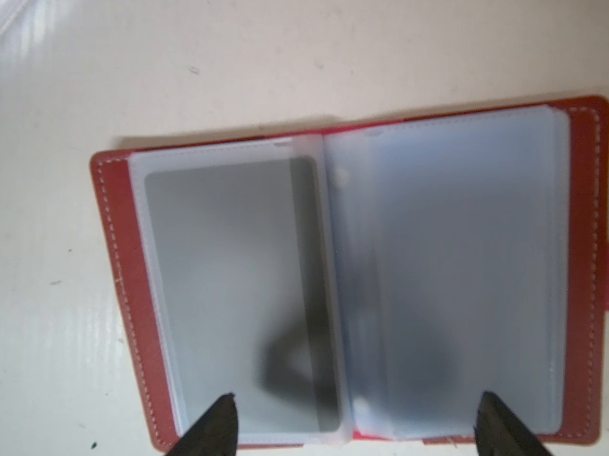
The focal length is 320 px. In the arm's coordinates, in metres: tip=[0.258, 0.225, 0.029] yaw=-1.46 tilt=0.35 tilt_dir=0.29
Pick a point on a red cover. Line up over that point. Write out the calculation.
Red cover: at (589, 110)
Spot straight below the gripper: (357, 381)
Gap right in the picture ~ 0.070 m
Gap up in the picture ~ 0.085 m
Picture right, in the arm's axes = (cos(yaw), sin(yaw)) = (cos(-1.46), sin(-1.46)) = (0.111, -0.994)
Picture up, in the arm's axes = (-sin(yaw), cos(yaw)) = (0.994, 0.111)
Move = gap right * picture right + gap up * picture up = 0.070 * (0.111, -0.994) + 0.085 * (0.994, 0.111) = (0.092, -0.060) m
New position = tip + move = (0.258, 0.225) + (0.092, -0.060) = (0.350, 0.165) m
Distance to move = sqrt(0.092**2 + (-0.060)**2) = 0.110 m
Already lined up (within 0.02 m)? 0.110 >= 0.02, so no
